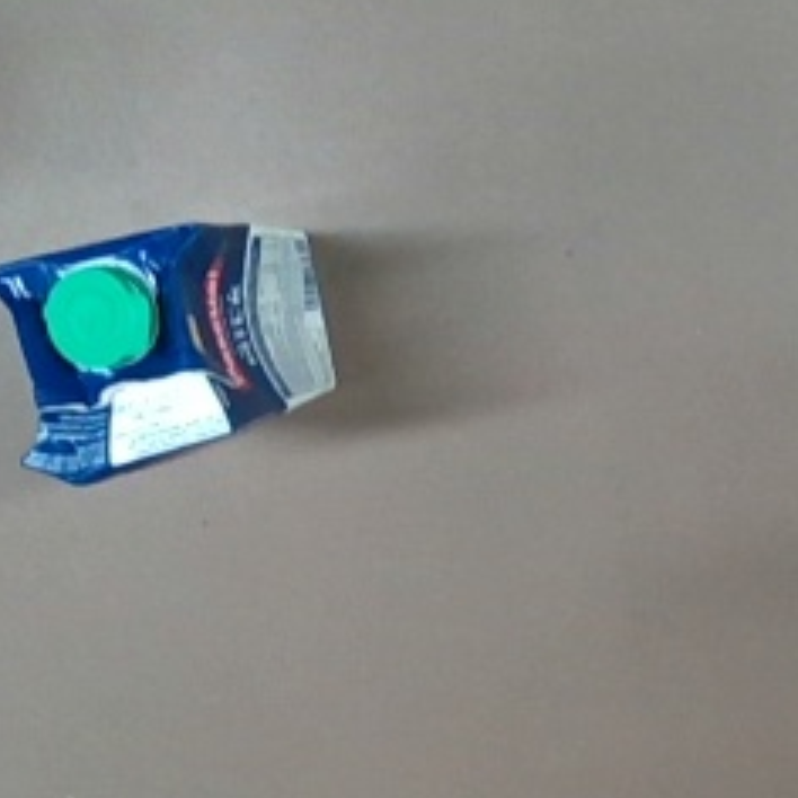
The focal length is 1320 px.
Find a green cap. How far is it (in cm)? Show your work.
Position in the image: (96, 312)
Edges: (101, 262), (101, 370)
Size in the image = 370 − 262 = 108 px
Physical size ≈ 3.2 cm
Depth = focal length × physical size / size in the image = 1320 × 3.2 / 108 = 39.1 cm
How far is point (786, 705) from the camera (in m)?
0.632
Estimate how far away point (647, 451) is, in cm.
60.5
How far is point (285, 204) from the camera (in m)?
0.582
